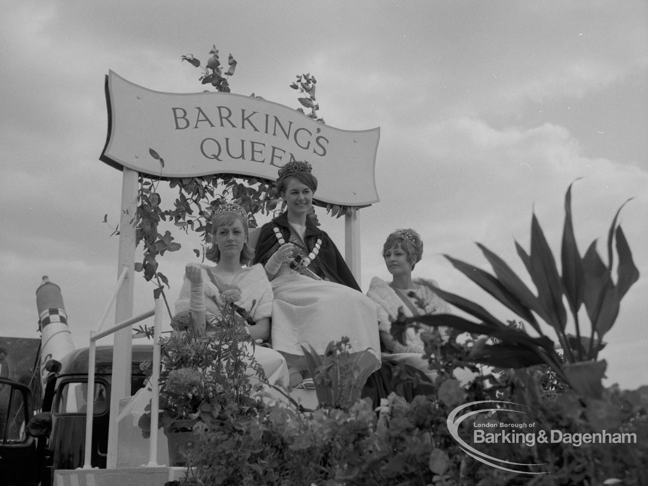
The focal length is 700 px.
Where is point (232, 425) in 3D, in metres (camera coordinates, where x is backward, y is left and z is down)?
(-2.33, 0.30, 0.60)

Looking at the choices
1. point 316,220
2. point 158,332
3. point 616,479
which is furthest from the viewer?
point 316,220

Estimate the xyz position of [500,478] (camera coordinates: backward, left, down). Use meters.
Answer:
(-1.27, -0.32, 0.43)

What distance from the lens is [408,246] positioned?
4.68m

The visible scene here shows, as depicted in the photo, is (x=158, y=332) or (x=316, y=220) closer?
(x=158, y=332)

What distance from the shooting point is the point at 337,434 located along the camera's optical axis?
155 cm

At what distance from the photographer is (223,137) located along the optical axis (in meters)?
5.16

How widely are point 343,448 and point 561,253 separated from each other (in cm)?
65

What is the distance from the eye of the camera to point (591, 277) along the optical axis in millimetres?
1322

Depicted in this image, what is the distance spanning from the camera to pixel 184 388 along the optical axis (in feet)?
9.89

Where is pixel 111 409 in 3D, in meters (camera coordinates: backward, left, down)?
(-4.19, 1.27, 0.99)

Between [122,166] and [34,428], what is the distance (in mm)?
1826

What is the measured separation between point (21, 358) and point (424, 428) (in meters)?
14.1

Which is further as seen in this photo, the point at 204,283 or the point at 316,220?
the point at 316,220

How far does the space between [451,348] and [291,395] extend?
2144 mm

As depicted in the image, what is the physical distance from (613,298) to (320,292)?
2.83 meters

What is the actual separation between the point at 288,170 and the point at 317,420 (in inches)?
126

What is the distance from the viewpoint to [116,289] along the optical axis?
4337 millimetres

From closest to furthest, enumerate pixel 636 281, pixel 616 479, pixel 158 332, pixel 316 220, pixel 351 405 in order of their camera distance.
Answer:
pixel 616 479, pixel 636 281, pixel 351 405, pixel 158 332, pixel 316 220

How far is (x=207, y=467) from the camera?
2.25m

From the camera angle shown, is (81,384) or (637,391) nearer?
(637,391)

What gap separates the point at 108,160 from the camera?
15.5ft

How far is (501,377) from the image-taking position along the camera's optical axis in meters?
1.47
